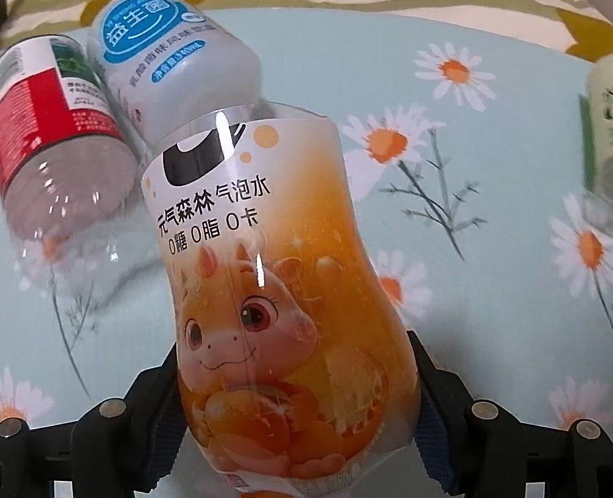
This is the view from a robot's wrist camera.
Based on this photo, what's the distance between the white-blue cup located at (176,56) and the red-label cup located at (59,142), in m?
0.054 meters.
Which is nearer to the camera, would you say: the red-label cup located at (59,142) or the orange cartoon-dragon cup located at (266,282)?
The orange cartoon-dragon cup.
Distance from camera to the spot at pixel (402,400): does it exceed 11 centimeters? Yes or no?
No.
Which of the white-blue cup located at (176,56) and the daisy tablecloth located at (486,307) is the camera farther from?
The daisy tablecloth.
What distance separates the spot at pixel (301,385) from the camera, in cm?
6.7 centimeters.
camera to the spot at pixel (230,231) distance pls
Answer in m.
0.074 meters.
